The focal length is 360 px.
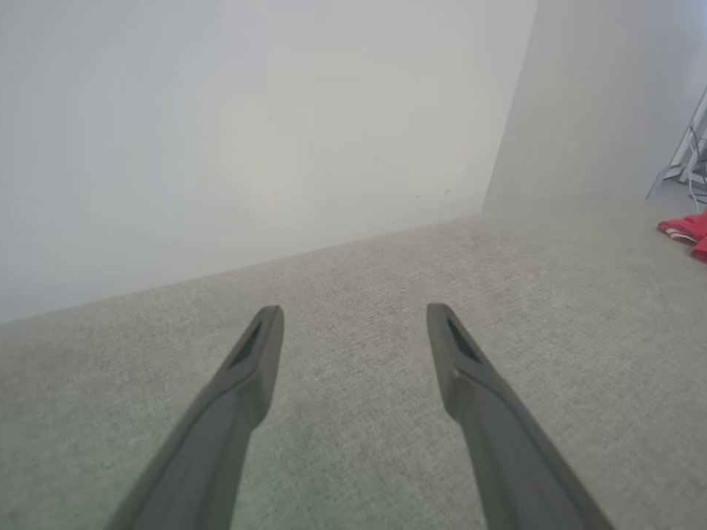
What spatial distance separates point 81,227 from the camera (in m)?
0.335

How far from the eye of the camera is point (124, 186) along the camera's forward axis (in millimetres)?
338

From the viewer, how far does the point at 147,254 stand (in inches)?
14.91

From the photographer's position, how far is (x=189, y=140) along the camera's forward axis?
347 mm

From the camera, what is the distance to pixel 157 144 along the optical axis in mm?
335

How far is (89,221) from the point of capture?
0.337 m

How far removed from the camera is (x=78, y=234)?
1.106 ft

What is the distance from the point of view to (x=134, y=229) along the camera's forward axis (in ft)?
1.183

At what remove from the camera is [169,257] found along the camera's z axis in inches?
15.38
